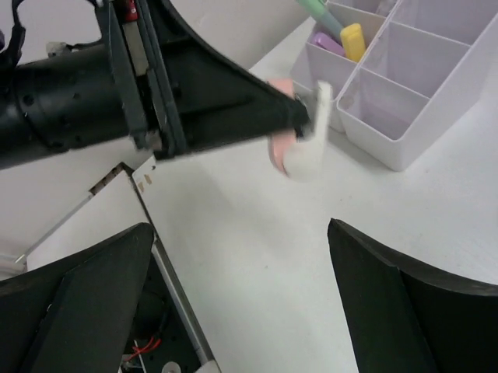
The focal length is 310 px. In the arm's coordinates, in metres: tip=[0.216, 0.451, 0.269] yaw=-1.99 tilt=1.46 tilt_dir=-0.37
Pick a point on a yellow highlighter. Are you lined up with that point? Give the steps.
Yellow highlighter: pixel (352, 34)
Spot straight below the gripper: (337, 314)
Gap right in the picture ≈ 0.086 m
Gap up in the picture ≈ 0.268 m
Picture right, in the arm's axes = (cos(yaw), sin(yaw)) = (cos(-1.99), sin(-1.99)) = (-0.407, -0.913)
Picture up, in the arm's axes = (-sin(yaw), cos(yaw)) = (0.913, -0.407)
Move = gap right · picture right + gap up · picture up = 0.086 · (-0.407, -0.913) + 0.268 · (0.913, -0.407) = (0.210, -0.188) m
New position = tip + move = (0.216, 0.451) + (0.210, -0.188) = (0.426, 0.263) m
Length of the move = √(0.210² + (-0.188)²) = 0.282 m
Lined up (within 0.02 m)? 0.282 ≥ 0.02, so no
